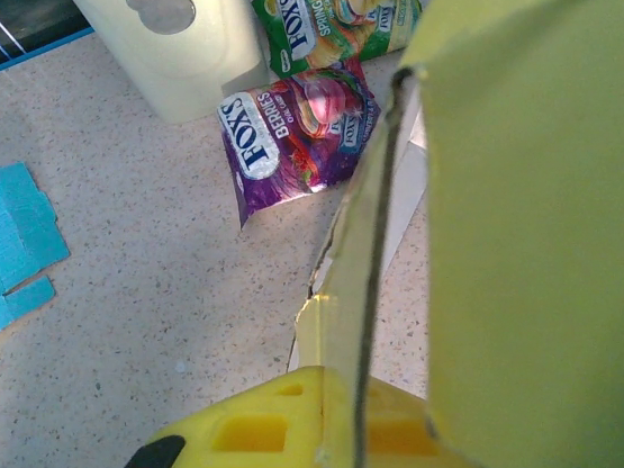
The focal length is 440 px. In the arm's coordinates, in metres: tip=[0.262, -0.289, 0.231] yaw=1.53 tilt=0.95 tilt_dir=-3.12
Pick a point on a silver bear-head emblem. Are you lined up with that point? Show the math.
Silver bear-head emblem: pixel (166, 10)
Spot straight below the gripper: (356, 438)
Gap right in the image ≈ -0.130 m
Gap up in the image ≈ 0.281 m
Image right, in the arm's axes = (cos(yaw), sin(yaw)) = (cos(1.53), sin(1.53)) = (0.041, 0.999)
Image up, in the arm's axes = (-sin(yaw), cos(yaw)) = (-0.999, 0.041)
Move = gap right × image right + gap up × image up = -0.130 × (0.041, 0.999) + 0.281 × (-0.999, 0.041) = (-0.286, -0.118) m
New position = tip + move = (0.262, -0.289) + (-0.286, -0.118) = (-0.024, -0.407) m
Length of the move = √((-0.286)² + (-0.118)²) = 0.309 m
Lined up (within 0.02 m)? 0.309 ≥ 0.02, so no
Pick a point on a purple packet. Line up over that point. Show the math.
Purple packet: pixel (296, 132)
Spot straight below the gripper: (356, 438)
Gap right in the image ≈ -0.042 m
Gap up in the image ≈ 0.222 m
Image right, in the arm's axes = (cos(yaw), sin(yaw)) = (cos(1.53), sin(1.53)) = (0.041, 0.999)
Image up, in the arm's axes = (-sin(yaw), cos(yaw)) = (-0.999, 0.041)
Move = gap right × image right + gap up × image up = -0.042 × (0.041, 0.999) + 0.222 × (-0.999, 0.041) = (-0.224, -0.033) m
New position = tip + move = (0.262, -0.289) + (-0.224, -0.033) = (0.038, -0.322) m
Length of the move = √((-0.224)² + (-0.033)²) = 0.226 m
Lined up before the move (within 0.02 m)? 0.226 ≥ 0.02, so no
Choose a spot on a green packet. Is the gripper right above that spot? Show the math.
Green packet: pixel (341, 12)
Spot straight below the gripper: (356, 438)
Gap right in the image ≈ -0.004 m
Gap up in the image ≈ 0.372 m
Image right, in the arm's axes = (cos(yaw), sin(yaw)) = (cos(1.53), sin(1.53)) = (0.041, 0.999)
Image up, in the arm's axes = (-sin(yaw), cos(yaw)) = (-0.999, 0.041)
Move = gap right × image right + gap up × image up = -0.004 × (0.041, 0.999) + 0.372 × (-0.999, 0.041) = (-0.372, 0.011) m
New position = tip + move = (0.262, -0.289) + (-0.372, 0.011) = (-0.110, -0.278) m
Length of the move = √((-0.372)² + 0.011²) = 0.372 m
Lined up (within 0.02 m)? 0.372 ≥ 0.02, so no
